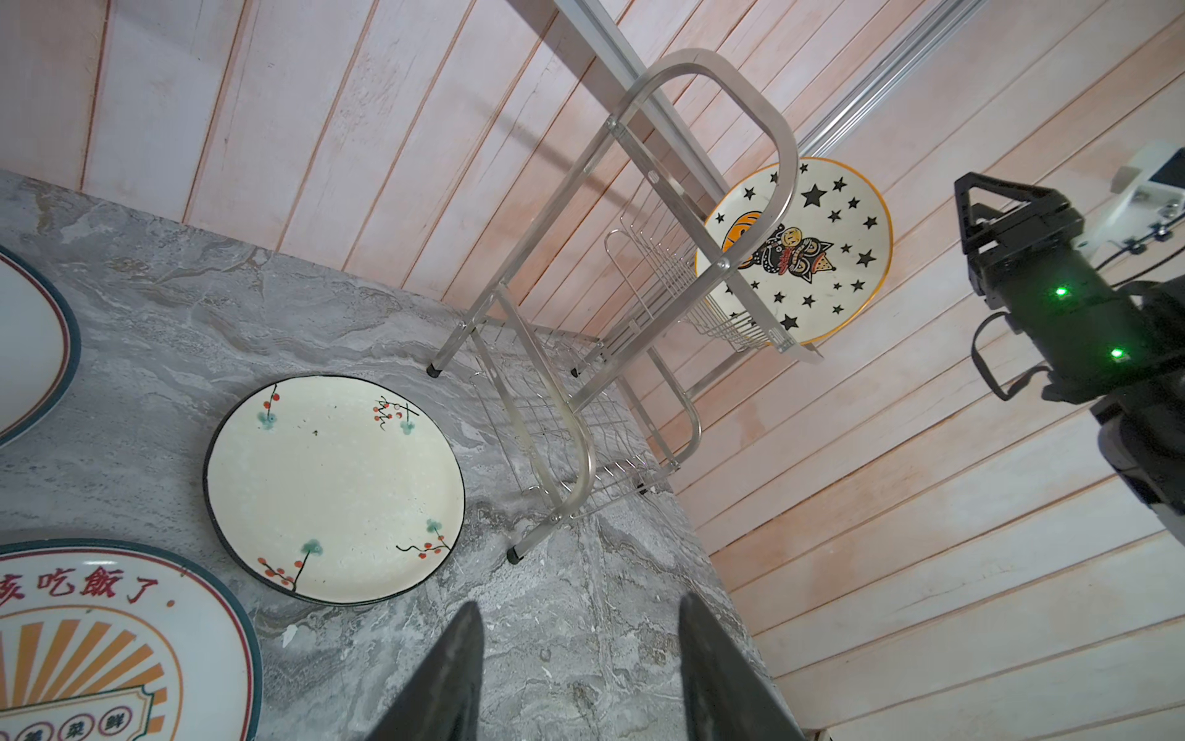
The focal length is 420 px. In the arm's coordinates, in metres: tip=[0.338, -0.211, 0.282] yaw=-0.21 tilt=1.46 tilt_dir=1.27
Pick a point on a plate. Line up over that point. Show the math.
Plate: pixel (335, 487)
Going straight down, the gripper lands: below the image
Error right in the image ≈ -0.048 m
Error up in the image ≈ 0.190 m
Image right, in the arm's axes = (cos(yaw), sin(yaw)) = (cos(-0.21), sin(-0.21)) = (0.978, -0.208)
Image up, in the arm's axes = (-sin(yaw), cos(yaw)) = (0.208, 0.978)
Move = error right × image right + error up × image up = -0.048 × (0.978, -0.208) + 0.190 × (0.208, 0.978) = (-0.007, 0.196) m
Goal = tip + move = (0.338, -0.211) + (-0.007, 0.196) = (0.331, -0.015) m
Length of the move = √((-0.007)² + 0.196²) = 0.196 m
Lined up before moving (within 0.02 m)? 0.196 ≥ 0.02, so no
